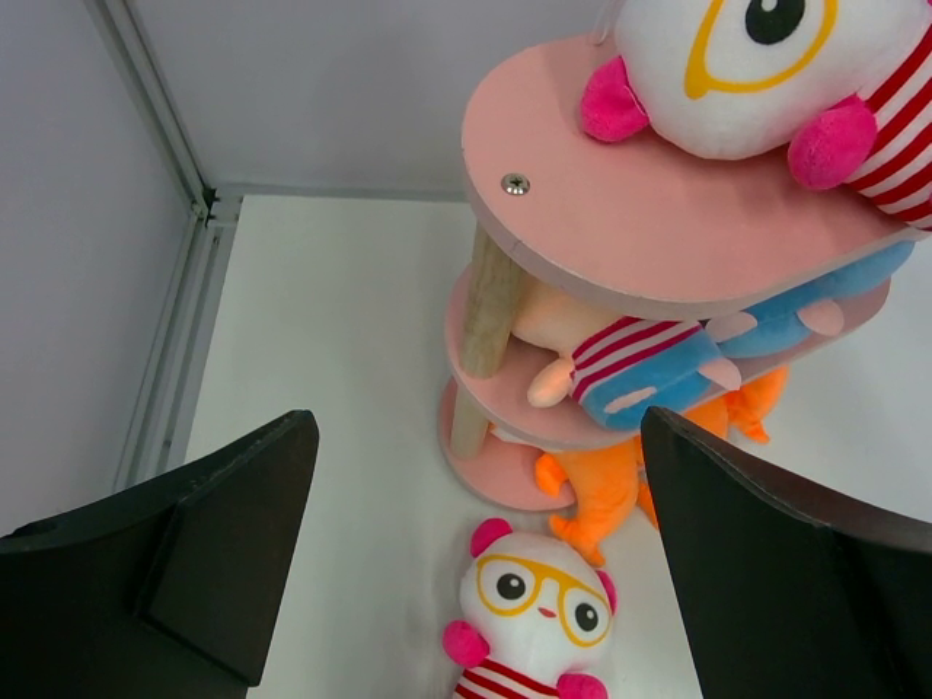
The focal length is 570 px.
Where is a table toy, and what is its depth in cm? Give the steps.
Location: (533, 605)
Edges: (462, 608), (615, 608)
Apparent span = 615 - 462 = 153 px
Physical span ~ 12.5 cm
Depth = focal length * physical span / apparent span = 570 * 12.5 / 153 = 46.6 cm
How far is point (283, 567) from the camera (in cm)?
12.5
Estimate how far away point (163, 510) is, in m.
0.082
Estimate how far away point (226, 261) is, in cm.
67.4
